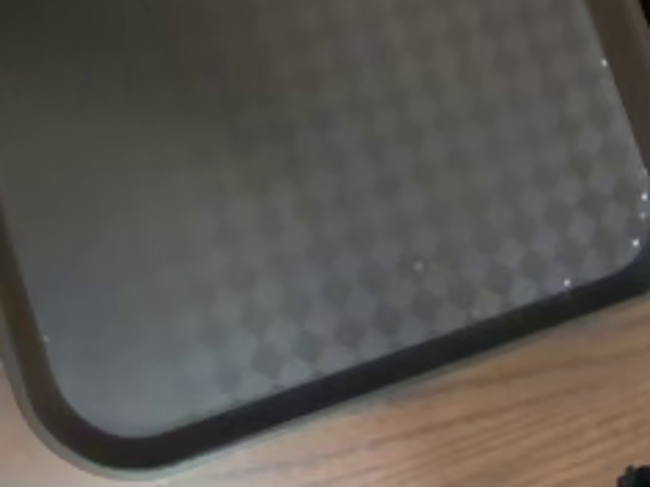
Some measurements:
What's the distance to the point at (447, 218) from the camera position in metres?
0.391 m or so.

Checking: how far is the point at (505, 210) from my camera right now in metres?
That's 0.399 m.

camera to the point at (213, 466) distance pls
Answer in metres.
It's roughly 0.356 m from the lens.

